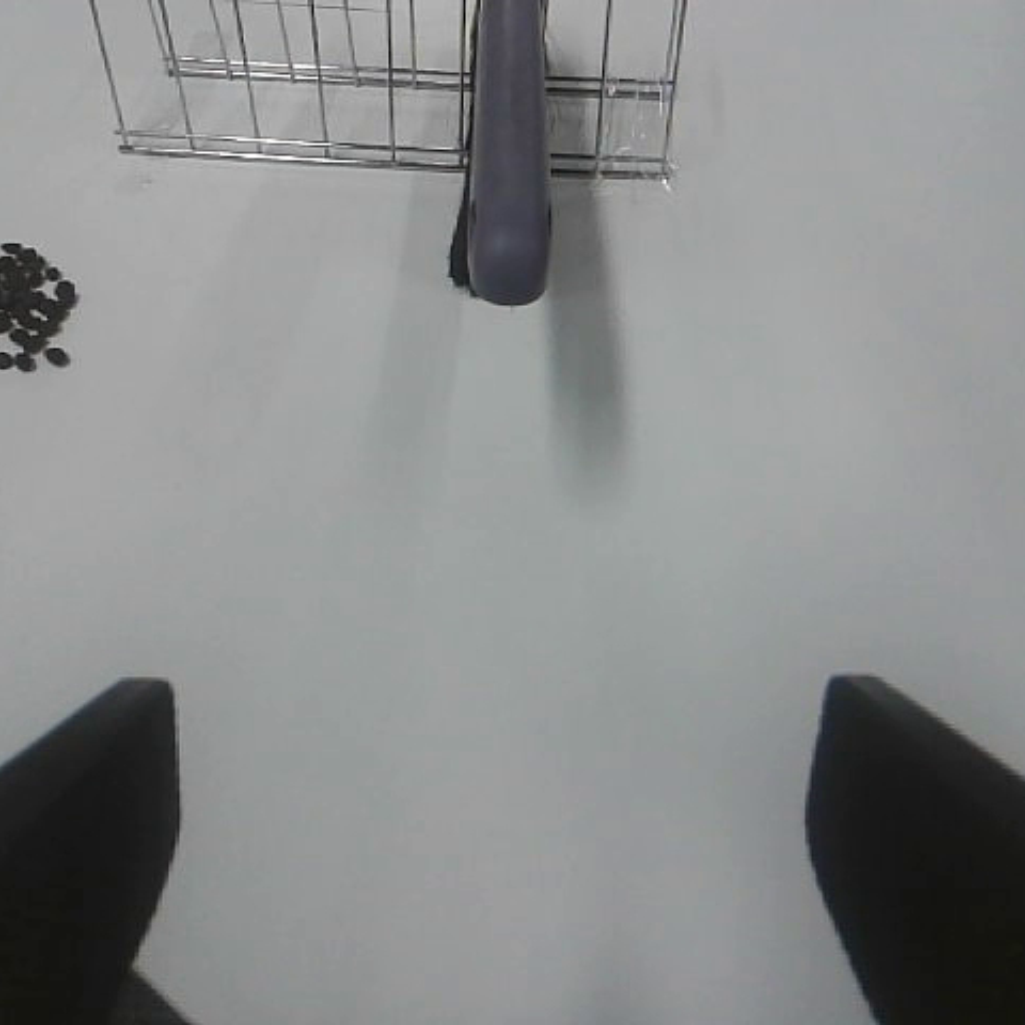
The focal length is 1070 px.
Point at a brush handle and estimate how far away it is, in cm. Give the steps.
Pixel: (509, 159)
Opposite edges: (473, 150), (548, 153)
Size in pixels = √((548 − 473)² + (153 − 150)²) = 75 px
True size ≈ 2.5 cm
Depth = focal length × true size / size in pixels = 1070 × 2.5 / 75 = 35.7 cm
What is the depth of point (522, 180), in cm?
35.0
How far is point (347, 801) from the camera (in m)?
0.357
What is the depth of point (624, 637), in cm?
39.9
